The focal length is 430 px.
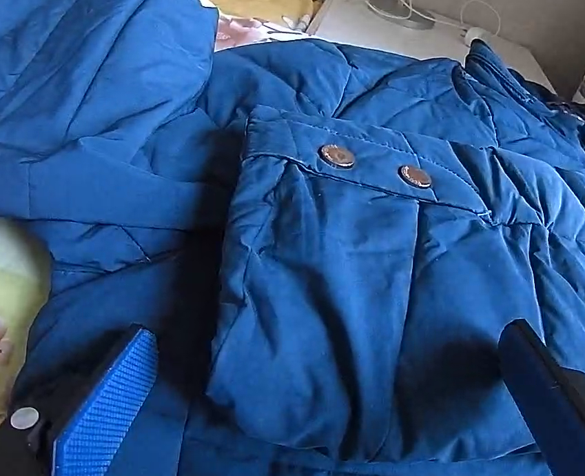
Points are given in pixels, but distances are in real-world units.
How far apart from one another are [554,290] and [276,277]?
3.60 inches

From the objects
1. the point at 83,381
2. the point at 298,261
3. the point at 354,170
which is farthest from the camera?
the point at 354,170

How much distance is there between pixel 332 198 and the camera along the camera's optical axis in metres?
0.12

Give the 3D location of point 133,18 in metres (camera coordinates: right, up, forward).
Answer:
(-0.067, 0.087, 0.148)

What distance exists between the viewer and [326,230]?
0.370 ft

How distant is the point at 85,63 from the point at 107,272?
80 millimetres

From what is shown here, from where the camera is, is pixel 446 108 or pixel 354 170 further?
pixel 446 108

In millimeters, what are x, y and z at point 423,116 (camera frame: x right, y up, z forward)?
(69, 64, 212)

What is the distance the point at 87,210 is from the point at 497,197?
0.14 meters

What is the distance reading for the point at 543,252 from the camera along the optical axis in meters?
0.13

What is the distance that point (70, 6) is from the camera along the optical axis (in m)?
0.16

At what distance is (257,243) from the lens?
0.11 meters

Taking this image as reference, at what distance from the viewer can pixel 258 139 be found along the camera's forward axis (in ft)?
0.43

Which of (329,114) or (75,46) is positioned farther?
(329,114)

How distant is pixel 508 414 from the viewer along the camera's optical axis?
0.325 ft

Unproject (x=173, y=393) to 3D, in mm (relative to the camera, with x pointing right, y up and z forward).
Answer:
(-33, -43, 109)

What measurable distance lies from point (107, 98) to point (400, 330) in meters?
0.12

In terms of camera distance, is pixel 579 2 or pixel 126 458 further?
pixel 579 2

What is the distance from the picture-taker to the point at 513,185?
0.15 m

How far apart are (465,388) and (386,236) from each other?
47mm

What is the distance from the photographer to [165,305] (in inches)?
4.81

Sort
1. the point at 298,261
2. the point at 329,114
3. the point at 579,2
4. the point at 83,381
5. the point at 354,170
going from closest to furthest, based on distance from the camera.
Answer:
the point at 83,381 → the point at 298,261 → the point at 354,170 → the point at 329,114 → the point at 579,2

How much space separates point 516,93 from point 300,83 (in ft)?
0.56
